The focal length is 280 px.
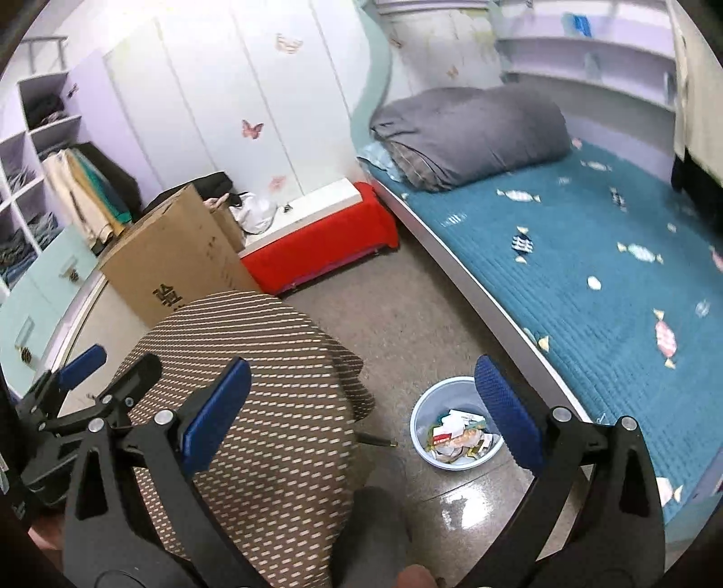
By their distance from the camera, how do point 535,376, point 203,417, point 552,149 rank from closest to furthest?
1. point 203,417
2. point 535,376
3. point 552,149

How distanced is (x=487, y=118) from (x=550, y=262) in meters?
0.649

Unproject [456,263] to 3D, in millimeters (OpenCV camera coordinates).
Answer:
(269, -49, 778)

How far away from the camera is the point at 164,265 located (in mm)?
814

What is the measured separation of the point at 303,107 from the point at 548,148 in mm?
1189

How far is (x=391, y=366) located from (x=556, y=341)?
0.666 meters

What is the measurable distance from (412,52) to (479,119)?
680 mm

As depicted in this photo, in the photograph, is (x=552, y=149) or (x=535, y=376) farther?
(x=552, y=149)

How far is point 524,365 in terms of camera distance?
1.809 ft

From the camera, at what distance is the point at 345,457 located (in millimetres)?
210

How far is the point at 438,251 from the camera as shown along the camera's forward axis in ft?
2.926

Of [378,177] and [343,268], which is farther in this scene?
[343,268]

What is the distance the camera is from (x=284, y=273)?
1373 millimetres

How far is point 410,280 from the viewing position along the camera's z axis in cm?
131.2

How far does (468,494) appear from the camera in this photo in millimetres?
599

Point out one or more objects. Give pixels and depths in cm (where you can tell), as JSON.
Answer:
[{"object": "teal cover", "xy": [588, 253], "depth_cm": 57.2}, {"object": "folded grey duvet", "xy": [470, 136], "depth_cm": 88.9}, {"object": "cardboard box", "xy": [172, 258], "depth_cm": 81.2}, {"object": "light blue trash bin", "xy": [418, 434], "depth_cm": 62.7}, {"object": "grey trouser leg", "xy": [375, 534]}, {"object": "red bench", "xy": [326, 244], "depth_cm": 135.1}]

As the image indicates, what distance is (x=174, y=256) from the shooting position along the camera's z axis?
81.2 centimetres

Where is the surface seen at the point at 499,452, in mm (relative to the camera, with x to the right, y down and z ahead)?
(419, 525, 659)
